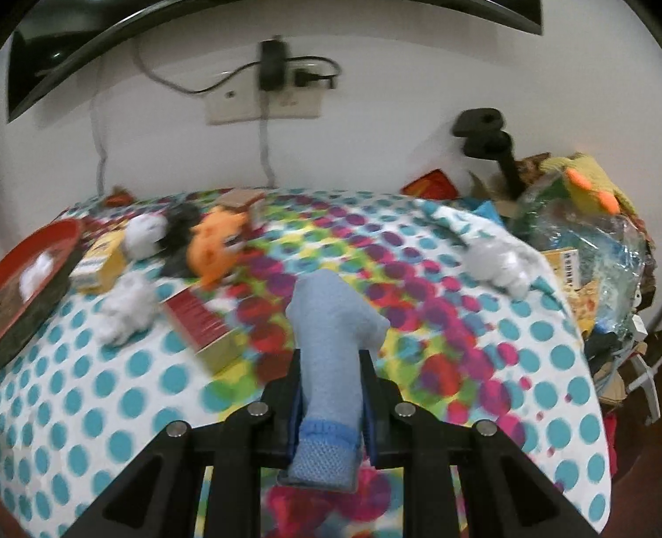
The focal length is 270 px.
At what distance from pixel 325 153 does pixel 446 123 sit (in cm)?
19.1

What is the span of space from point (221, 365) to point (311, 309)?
95 mm

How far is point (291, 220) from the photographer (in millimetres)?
327

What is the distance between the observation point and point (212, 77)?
0.295 metres

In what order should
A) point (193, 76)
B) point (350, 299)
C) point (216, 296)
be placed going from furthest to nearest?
point (193, 76), point (216, 296), point (350, 299)

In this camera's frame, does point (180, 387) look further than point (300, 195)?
No

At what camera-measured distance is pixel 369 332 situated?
11.7 cm

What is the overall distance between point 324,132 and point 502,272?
0.981 ft

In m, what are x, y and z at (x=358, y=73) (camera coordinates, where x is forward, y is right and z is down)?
(0.301, 0.038, -0.272)

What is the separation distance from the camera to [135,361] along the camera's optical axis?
159mm

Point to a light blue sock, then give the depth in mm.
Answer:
[335, 328], 103 mm

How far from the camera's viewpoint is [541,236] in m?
0.275

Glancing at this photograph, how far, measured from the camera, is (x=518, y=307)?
0.702 feet

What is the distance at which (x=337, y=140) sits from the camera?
1.201 feet

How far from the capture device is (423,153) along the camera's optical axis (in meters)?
0.371

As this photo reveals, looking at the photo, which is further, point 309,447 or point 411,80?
point 411,80

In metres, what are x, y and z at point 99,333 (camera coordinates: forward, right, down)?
(0.154, -0.188, 0.049)

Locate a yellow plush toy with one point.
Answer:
[590, 178]

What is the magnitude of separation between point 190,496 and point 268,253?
9.50 inches
